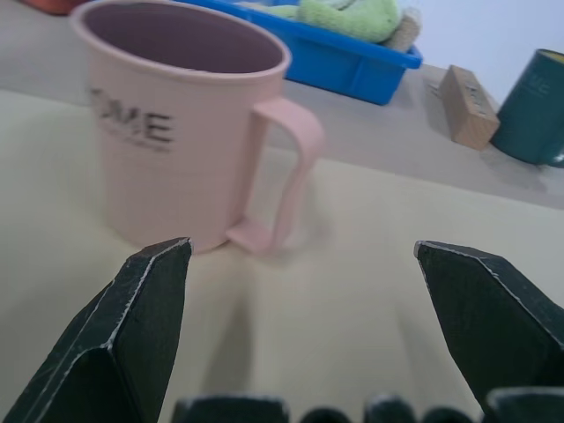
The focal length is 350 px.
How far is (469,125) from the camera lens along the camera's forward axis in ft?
1.17

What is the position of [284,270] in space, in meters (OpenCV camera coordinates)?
(0.003, 0.031, 0.181)

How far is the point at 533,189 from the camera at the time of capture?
33.3 cm

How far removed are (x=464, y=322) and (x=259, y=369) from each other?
0.284ft

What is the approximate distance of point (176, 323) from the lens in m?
0.08

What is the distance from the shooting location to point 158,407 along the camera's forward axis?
0.230 feet

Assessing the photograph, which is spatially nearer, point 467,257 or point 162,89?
point 467,257

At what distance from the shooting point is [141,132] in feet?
0.42

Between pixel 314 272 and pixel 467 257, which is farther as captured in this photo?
pixel 314 272

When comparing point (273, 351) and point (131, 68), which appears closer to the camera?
point (131, 68)

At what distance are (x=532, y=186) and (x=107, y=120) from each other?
37.8 cm

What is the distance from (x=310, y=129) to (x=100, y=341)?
104 millimetres

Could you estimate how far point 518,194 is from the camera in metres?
0.32

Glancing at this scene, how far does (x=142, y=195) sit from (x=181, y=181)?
21 millimetres

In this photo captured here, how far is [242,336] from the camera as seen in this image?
0.15 metres

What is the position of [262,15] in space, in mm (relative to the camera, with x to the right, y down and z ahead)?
(-15, -192, 339)

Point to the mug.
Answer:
[186, 123]

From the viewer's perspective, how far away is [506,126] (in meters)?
0.36
